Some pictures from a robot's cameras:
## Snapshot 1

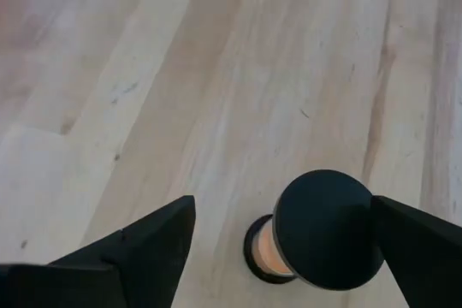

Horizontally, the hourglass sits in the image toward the right.
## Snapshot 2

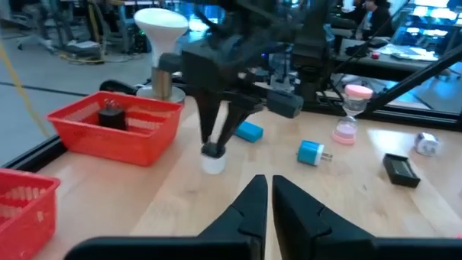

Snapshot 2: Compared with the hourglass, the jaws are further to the left in the image.
